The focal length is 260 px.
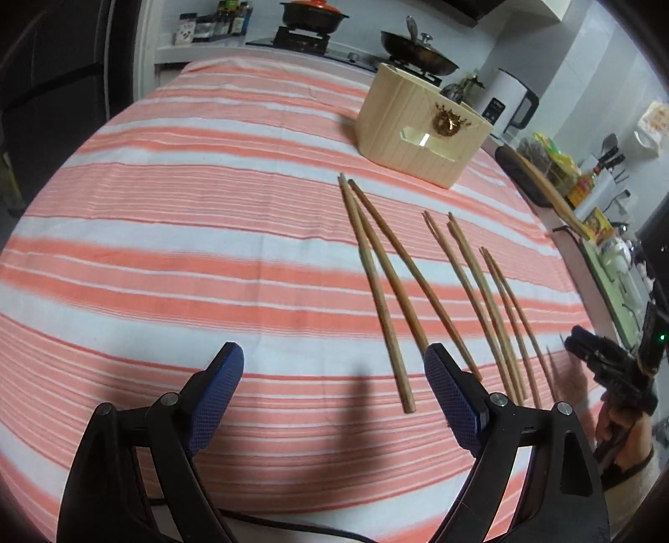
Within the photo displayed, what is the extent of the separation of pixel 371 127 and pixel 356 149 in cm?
4.0

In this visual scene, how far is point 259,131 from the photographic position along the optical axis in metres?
0.28

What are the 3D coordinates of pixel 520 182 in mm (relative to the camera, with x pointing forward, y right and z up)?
(502, 486, 243)

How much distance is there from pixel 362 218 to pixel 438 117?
0.569ft

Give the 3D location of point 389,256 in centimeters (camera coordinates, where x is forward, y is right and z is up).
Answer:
(22.1, 5.0, 1.8)

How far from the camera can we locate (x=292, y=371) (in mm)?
141

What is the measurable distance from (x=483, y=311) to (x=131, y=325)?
281 millimetres

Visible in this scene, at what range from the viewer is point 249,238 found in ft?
0.61

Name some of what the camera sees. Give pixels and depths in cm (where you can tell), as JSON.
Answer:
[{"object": "cream utensil holder", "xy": [410, 138], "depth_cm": 28.3}, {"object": "spoon bowl", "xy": [454, 90]}]

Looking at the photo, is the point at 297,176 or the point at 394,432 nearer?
the point at 394,432

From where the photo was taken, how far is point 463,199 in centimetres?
35.0

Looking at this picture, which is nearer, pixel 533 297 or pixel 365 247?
pixel 365 247

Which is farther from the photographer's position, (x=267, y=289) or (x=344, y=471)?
(x=267, y=289)

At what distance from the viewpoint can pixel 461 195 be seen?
354mm

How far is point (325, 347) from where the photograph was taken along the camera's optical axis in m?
0.16

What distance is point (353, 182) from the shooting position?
0.860ft

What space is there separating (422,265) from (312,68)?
0.60 metres

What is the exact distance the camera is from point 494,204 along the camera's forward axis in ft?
1.28
